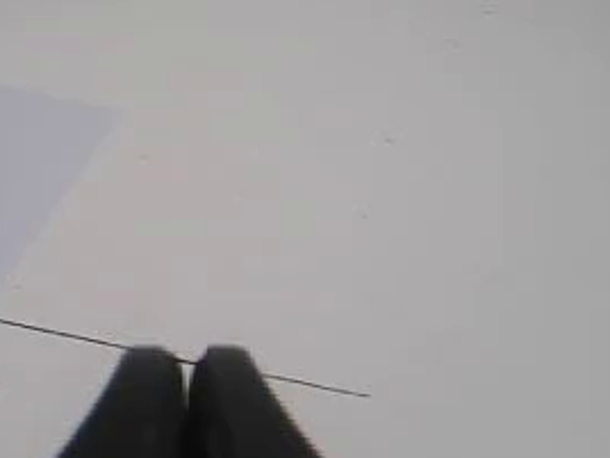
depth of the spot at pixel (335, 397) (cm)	37.8
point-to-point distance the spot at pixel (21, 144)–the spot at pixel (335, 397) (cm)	18.3
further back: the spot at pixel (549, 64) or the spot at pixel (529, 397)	spot at pixel (549, 64)
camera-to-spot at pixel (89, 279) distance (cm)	40.7
